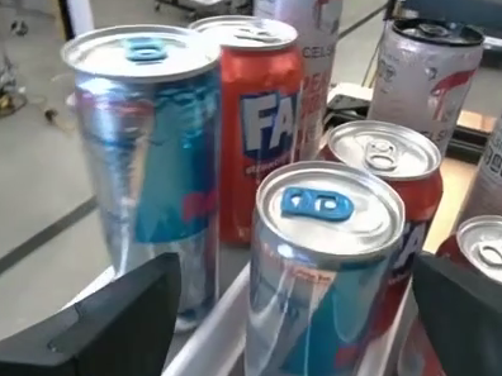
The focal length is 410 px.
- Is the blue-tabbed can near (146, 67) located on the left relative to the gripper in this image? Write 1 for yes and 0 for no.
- 1
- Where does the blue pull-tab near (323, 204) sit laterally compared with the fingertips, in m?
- 0.011 meters to the right.
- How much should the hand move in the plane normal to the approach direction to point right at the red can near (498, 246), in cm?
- 10.6 centimeters to the right / 3.4 centimeters down.
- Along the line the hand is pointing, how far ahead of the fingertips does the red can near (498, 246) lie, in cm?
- Roughly 8.3 centimeters.
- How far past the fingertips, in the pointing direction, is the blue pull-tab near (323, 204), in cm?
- Roughly 3.6 centimeters.
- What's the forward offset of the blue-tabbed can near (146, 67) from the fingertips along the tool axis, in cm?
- Roughly 4.0 centimeters.
